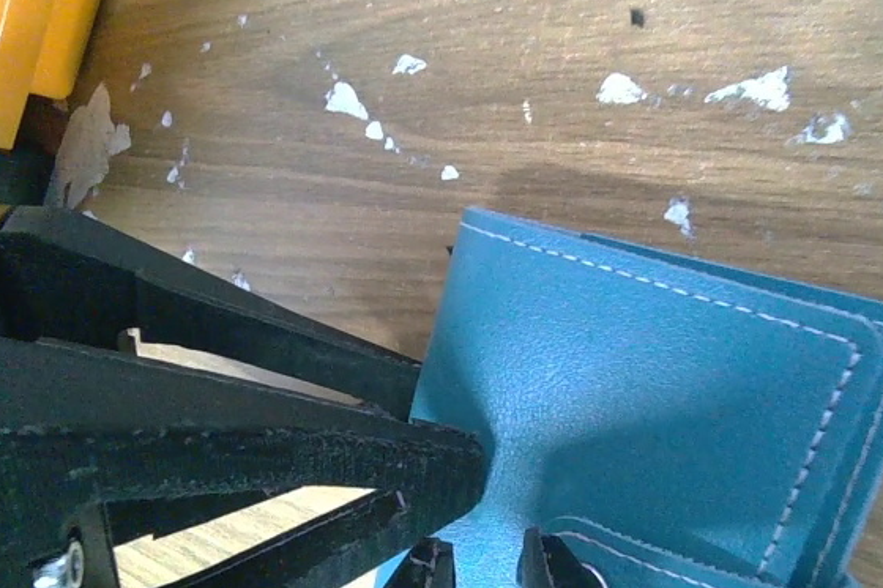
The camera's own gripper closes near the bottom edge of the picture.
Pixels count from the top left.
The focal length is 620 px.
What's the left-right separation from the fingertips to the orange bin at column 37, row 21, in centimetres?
left: 11.8
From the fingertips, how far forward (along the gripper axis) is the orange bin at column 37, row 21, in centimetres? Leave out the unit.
11.2
